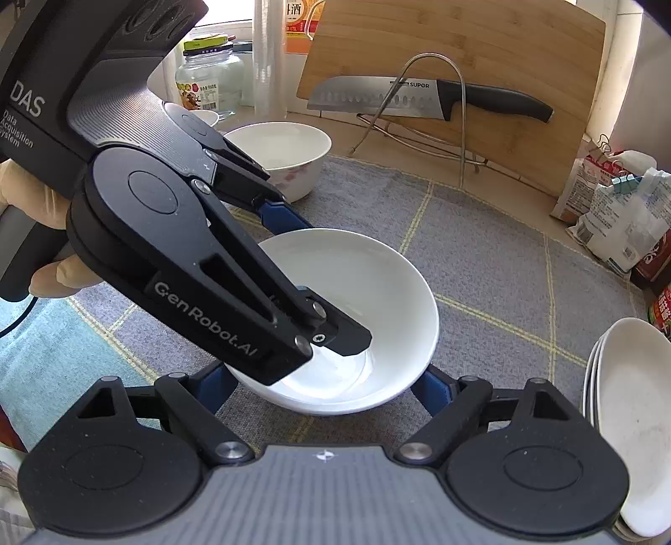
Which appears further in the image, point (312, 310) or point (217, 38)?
point (217, 38)

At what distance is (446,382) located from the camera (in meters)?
0.10

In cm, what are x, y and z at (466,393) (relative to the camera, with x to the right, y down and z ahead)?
(4.2, 3.1, 8.2)

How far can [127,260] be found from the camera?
0.06m

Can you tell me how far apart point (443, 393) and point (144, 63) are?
173mm

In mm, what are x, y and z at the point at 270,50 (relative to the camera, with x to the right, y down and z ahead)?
(-73, -323, 330)

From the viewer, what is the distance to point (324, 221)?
0.891 ft

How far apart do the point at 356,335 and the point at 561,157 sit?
0.31m

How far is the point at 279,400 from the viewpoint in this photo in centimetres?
10.6

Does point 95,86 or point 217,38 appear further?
point 217,38

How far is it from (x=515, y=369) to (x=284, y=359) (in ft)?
0.59

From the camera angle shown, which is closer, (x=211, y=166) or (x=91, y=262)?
(x=91, y=262)

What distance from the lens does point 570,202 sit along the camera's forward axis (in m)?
0.29

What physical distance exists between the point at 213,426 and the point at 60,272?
10.0cm

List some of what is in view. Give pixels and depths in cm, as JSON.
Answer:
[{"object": "flowered bowl", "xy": [281, 155], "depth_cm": 30.7}]

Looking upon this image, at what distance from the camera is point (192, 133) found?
131mm

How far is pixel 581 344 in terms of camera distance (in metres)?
0.20

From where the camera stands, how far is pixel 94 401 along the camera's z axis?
0.07m
